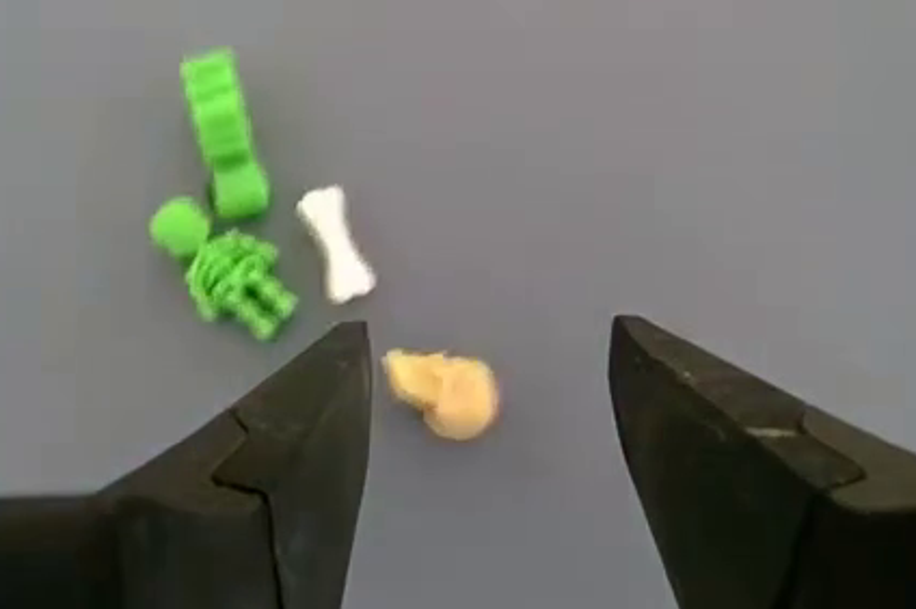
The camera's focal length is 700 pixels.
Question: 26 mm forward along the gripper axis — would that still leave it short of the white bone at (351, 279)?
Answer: Yes.

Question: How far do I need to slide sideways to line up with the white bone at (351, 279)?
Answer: 2.5 cm left.

